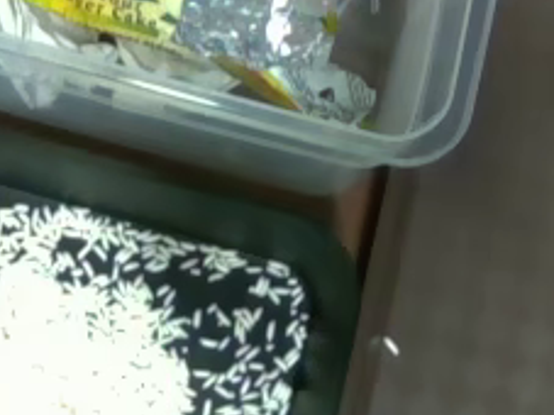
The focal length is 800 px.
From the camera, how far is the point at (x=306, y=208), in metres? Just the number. 0.307
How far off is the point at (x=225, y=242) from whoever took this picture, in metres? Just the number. 0.298
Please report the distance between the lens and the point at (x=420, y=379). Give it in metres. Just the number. 0.299
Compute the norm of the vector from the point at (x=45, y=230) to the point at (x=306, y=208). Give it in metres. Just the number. 0.098
